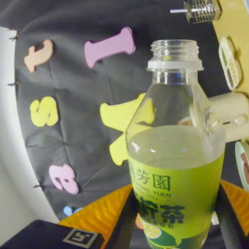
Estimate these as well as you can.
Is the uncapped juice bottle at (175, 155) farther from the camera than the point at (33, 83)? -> no
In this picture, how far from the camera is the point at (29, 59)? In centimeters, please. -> 112.5 cm
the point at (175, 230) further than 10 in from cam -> no
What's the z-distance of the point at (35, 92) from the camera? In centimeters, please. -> 113.7 cm
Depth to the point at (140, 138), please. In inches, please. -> 4.0 in
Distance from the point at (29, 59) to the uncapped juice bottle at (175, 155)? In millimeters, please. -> 1341 mm
